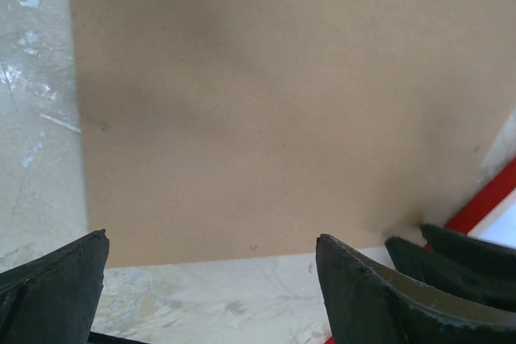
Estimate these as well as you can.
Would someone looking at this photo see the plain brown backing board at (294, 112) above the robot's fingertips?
Yes.

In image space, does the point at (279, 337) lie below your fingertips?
Yes.

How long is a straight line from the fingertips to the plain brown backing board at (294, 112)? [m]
0.106 m.

